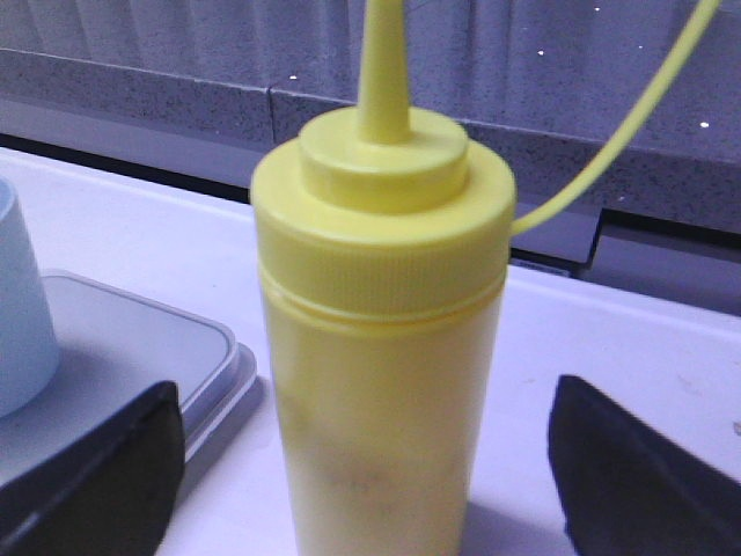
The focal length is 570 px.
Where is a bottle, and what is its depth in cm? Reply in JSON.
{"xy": [384, 211], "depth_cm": 11.6}
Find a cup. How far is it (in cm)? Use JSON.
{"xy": [29, 350], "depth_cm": 23.1}
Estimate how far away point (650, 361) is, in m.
0.314
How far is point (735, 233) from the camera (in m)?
0.333
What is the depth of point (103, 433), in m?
0.090
